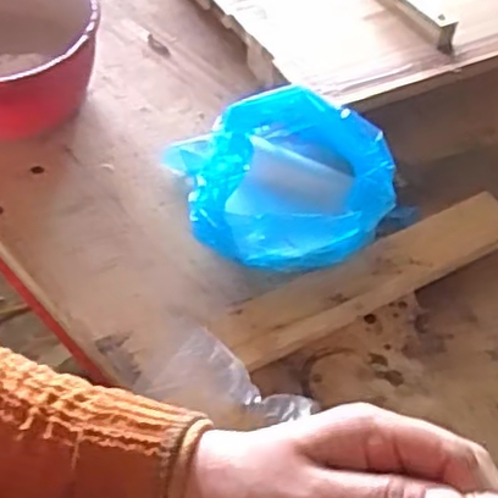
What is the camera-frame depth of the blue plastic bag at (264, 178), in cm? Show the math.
Opposite edges: (162, 163), (394, 163)
Real size across the view ≈ 20.8 cm
Apparent size = 394 - 162 = 232 px
Focal length ≈ 790 px
Distance from the camera = focal length * real size / apparent size = 790 * 20.8 / 232 = 70.8 cm
